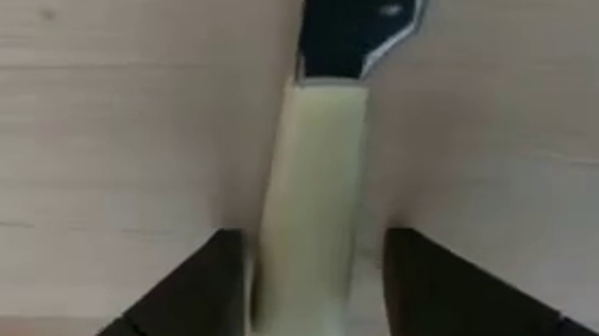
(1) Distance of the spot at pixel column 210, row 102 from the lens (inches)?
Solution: approximately 3.4 inches
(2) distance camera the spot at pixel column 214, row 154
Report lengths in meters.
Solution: approximately 0.092 meters
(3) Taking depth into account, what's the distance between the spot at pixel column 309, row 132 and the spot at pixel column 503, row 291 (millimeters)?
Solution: approximately 29 millimeters
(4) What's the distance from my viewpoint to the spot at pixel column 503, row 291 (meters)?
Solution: approximately 0.083 meters
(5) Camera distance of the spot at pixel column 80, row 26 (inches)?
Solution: approximately 3.2 inches
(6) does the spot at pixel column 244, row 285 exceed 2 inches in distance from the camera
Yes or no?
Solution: yes
